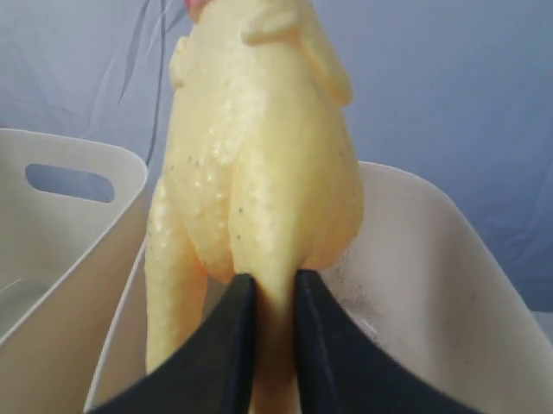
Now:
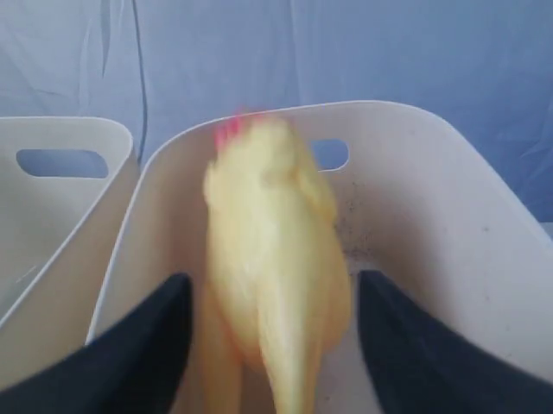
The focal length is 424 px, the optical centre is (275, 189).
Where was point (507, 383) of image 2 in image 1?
on the gripper
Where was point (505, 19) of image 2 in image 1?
[506, 112]
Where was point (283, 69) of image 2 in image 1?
hidden
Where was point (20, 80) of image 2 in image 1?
[37, 94]
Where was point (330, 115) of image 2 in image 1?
hidden
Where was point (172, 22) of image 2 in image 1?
hidden
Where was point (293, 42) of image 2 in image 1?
hidden
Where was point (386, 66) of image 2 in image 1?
[391, 137]
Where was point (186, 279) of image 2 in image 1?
on the gripper
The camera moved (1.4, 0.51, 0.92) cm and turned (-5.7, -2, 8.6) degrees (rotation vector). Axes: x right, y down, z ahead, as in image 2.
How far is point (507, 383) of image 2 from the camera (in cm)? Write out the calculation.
Same point in image 1: it moves with the camera, so can't triangulate
Depth ~ 6.6 cm
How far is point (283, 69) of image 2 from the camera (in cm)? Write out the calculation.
Same point in image 1: hidden, so can't triangulate
Depth ~ 45.4 cm
